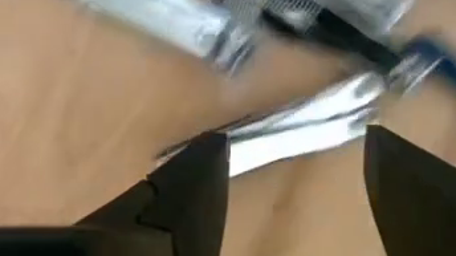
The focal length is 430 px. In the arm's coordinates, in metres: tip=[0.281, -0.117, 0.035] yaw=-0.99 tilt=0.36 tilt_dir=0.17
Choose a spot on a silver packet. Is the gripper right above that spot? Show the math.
Silver packet: pixel (306, 121)
Where the gripper would land: (268, 118)
Error right in the picture ≈ 0.013 m
Error up in the picture ≈ -0.002 m
Picture right, in the arm's axes = (cos(yaw), sin(yaw)) = (cos(-0.99), sin(-0.99)) = (0.549, -0.836)
Picture up, in the arm's axes = (-sin(yaw), cos(yaw)) = (0.836, 0.549)
Move = error right · picture right + error up · picture up = 0.013 · (0.549, -0.836) + (-0.002) · (0.836, 0.549) = (0.005, -0.012) m
New position = tip + move = (0.281, -0.117) + (0.005, -0.012) = (0.286, -0.129) m
Distance to move = √(0.005² + (-0.012)²) = 0.013 m
Lined up (within 0.02 m)? 0.013 < 0.02, so yes
